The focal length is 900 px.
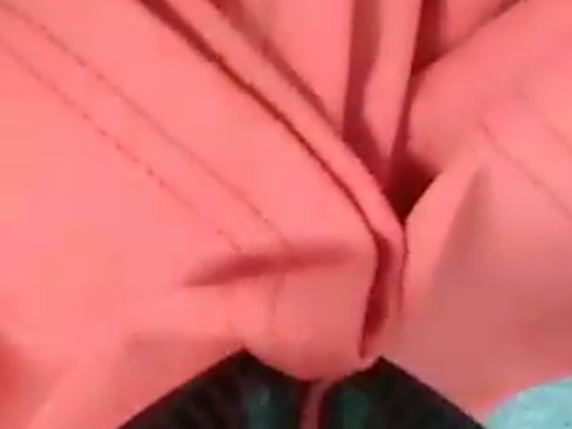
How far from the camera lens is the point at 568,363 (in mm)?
147

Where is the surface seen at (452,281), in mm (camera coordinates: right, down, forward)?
(26, 11, 141)

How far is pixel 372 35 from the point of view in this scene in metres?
0.132

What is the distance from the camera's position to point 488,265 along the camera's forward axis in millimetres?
139

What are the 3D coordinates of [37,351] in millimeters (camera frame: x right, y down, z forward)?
(-44, 25, 167)

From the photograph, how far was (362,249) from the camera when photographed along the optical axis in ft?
0.456

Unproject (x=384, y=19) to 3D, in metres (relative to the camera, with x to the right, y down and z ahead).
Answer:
(0.014, -0.028, 0.131)

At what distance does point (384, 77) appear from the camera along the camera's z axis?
13.3 cm

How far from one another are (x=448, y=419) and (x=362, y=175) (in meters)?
0.040

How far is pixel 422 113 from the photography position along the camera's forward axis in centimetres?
13.6

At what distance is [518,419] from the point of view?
0.171 meters

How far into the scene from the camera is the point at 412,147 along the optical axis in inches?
5.45

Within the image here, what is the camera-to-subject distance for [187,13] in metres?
0.131
